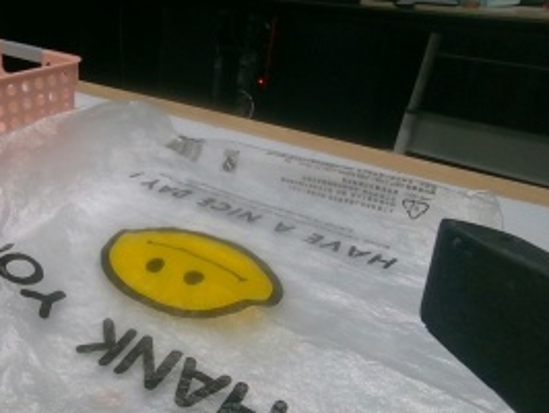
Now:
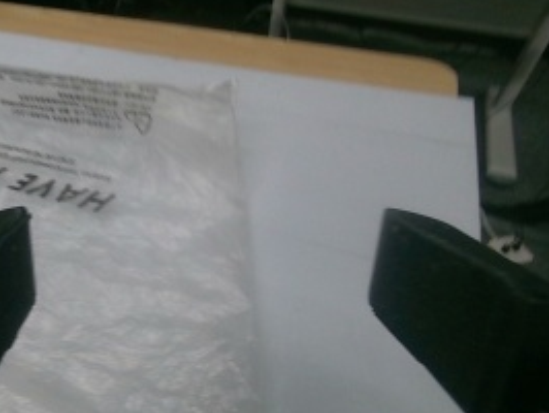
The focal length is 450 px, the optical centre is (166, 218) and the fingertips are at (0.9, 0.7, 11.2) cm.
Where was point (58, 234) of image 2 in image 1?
[357, 279]
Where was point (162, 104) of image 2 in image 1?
[440, 198]
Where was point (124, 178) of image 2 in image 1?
[401, 248]
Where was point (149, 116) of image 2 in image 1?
[427, 205]
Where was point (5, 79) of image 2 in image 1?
[292, 163]
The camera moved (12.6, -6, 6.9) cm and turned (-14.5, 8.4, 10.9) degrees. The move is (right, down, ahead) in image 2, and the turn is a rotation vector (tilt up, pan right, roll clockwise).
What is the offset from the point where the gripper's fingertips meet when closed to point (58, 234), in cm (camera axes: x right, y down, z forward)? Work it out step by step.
Same point in image 1: (357, 279)
Lens distortion: small
Corrected for the turn = (357, 279) rotated by (14.5, -8.4, -10.9) degrees = (281, 135)
Parallax in x = 281 − 58 = 223 px
Pixels from centre = 281 − 166 = 115 px
Depth = (focal length × move right − pixels from centre × move ahead) ÷ parallax = (450 × 12.6 − 115 × 6.9) ÷ 223 = (5670 − 793.5) ÷ 223 = 4876.5 ÷ 223 = 21.9 cm
Right of the camera = (x − centre x) × depth ÷ focal length = (58 − 166) × 21.9 ÷ 450 = -5.3 cm
Down from the camera = (y − centre y) × depth ÷ focal length = (234 − 218) × 21.9 ÷ 450 = 0.8 cm
Offset = (right, down, depth) − fingertips = (-5.3, 0.8, 21.9) − (0.9, 0.7, 11.2) = (-6.2, 0.1, 10.7) cm
Would the fingertips close on that exact spot? no
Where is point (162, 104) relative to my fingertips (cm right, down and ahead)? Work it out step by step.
Same point in image 1: (440, 198)
Lens distortion: small
Corrected for the turn = (440, 198) rotated by (14.5, -8.4, -10.9) degrees = (350, 41)
Parallax in x = 350 − 162 = 188 px
Pixels from centre = 350 − 166 = 184 px
Depth = (focal length × move right − pixels from centre × move ahead) ÷ parallax = (450 × 12.6 − 184 × 6.9) ÷ 188 = (5670 − 1269.6) ÷ 188 = 4400.4 ÷ 188 = 23.4 cm
Right of the camera = (x − centre x) × depth ÷ focal length = (162 − 166) × 23.4 ÷ 450 = -0.2 cm
Down from the camera = (y − centre y) × depth ÷ focal length = (104 − 218) × 23.4 ÷ 450 = -5.9 cm
Offset = (right, down, depth) − fingertips = (-0.2, -5.9, 23.4) − (0.9, 0.7, 11.2) = (-1.1, -6.6, 12.2) cm
Would the fingertips close on that exact spot? no
